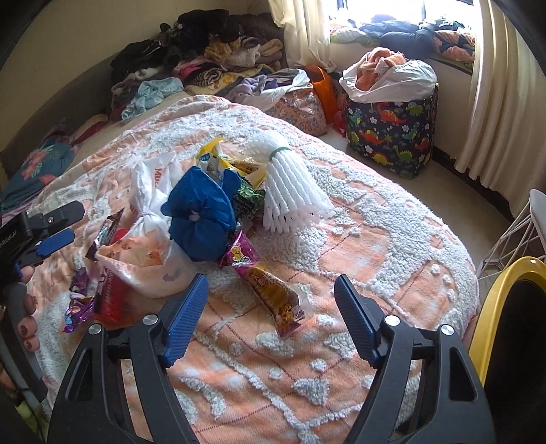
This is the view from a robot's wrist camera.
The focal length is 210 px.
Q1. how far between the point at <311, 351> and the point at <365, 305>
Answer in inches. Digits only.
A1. 2.5

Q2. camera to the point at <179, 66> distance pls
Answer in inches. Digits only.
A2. 42.4

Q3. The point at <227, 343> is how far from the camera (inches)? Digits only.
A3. 5.0

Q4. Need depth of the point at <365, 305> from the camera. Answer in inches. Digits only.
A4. 3.2

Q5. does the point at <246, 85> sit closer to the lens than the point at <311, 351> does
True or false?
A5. false

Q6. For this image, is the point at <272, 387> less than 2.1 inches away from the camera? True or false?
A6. false

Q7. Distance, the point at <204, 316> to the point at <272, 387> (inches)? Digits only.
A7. 2.9

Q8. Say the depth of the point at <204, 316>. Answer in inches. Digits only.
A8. 5.7

